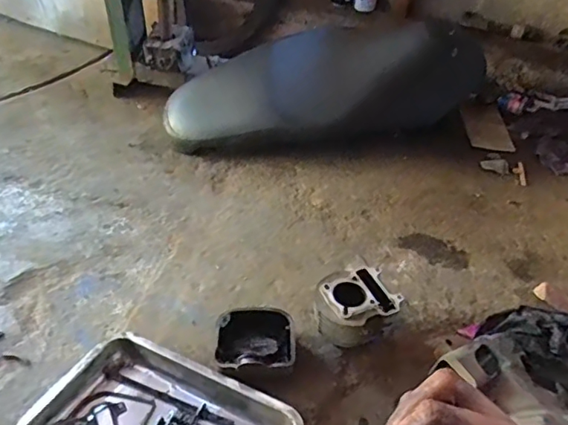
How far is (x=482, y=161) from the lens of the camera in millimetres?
1223

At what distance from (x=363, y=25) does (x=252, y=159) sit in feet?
1.862

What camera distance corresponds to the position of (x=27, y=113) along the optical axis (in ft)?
4.355

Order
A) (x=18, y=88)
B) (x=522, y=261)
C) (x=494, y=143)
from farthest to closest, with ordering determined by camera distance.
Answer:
(x=18, y=88) > (x=494, y=143) > (x=522, y=261)

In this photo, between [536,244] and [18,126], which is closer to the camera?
[536,244]

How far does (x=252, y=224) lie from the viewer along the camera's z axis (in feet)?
3.511

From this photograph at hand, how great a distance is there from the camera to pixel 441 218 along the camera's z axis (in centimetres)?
108.9

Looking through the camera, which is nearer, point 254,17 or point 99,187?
point 99,187

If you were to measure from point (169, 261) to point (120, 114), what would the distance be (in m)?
0.541

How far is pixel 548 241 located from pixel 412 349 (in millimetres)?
401

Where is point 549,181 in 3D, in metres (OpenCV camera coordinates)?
(0.594, -0.069, 1.170)

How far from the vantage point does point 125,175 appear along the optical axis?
46.91 inches

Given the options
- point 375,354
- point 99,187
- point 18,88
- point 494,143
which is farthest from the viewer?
point 18,88

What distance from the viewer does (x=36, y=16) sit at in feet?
5.390

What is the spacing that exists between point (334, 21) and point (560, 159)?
0.728m

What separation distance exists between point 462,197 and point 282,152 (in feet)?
1.388

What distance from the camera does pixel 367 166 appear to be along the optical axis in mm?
1198

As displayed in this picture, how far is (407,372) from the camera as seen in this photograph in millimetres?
813

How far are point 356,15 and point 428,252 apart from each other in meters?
0.804

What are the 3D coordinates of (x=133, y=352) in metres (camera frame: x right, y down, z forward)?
(-0.237, 0.221, 0.823)

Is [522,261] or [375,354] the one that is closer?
[375,354]

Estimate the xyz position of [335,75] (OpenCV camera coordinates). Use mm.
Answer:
(115, -306, 1163)

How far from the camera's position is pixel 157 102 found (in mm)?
1416
